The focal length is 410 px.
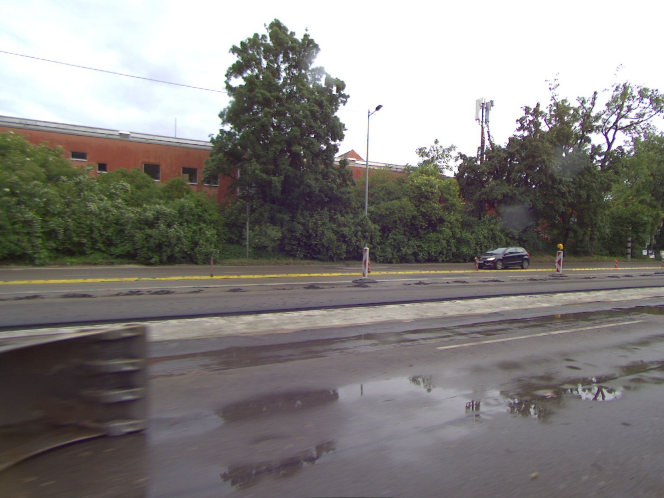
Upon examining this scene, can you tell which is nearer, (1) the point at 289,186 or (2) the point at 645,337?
(2) the point at 645,337

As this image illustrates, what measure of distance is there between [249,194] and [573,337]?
22.1 meters

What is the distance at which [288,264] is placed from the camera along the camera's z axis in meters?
22.2

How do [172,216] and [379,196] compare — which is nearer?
[172,216]

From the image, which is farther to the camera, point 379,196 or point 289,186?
point 379,196

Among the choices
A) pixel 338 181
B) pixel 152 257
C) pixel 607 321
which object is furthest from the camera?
pixel 338 181

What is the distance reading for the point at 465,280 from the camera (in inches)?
603

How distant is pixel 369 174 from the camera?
101ft

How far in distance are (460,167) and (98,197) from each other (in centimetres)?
2660

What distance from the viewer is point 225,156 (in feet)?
89.5

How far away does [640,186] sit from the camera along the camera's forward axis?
45.5 m

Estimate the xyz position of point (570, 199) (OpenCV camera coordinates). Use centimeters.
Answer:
(2367, -474, 3929)

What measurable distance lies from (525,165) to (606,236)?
59.0ft

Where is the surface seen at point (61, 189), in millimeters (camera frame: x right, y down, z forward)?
(-13313, -2817, 20980)

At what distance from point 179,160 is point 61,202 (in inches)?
388

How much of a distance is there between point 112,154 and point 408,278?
2283cm

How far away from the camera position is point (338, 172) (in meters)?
27.5

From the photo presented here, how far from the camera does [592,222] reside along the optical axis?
3896 cm

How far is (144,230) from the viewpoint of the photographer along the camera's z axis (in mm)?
21046

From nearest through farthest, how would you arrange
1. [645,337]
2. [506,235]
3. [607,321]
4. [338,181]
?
[645,337]
[607,321]
[338,181]
[506,235]

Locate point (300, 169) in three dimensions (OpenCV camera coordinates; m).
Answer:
(-2.10, -5.14, 27.61)

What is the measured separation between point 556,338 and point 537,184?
37075 millimetres

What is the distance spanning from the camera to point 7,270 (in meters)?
16.3
